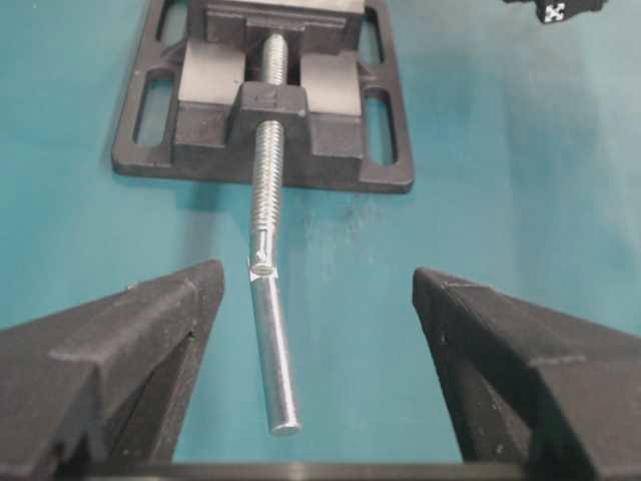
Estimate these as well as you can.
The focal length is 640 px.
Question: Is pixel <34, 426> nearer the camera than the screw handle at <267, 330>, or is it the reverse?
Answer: pixel <34, 426>

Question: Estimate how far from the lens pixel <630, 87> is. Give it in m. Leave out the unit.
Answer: 0.446

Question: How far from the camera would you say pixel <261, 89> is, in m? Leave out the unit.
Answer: 0.317

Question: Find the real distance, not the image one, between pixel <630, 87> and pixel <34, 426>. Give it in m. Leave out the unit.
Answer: 0.464

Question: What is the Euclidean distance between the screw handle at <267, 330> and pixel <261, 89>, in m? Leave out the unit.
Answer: 0.134

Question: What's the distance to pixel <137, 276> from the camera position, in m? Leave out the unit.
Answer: 0.306

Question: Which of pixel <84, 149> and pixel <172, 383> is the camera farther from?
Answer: pixel <84, 149>

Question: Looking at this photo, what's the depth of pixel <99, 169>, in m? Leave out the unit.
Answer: 0.343

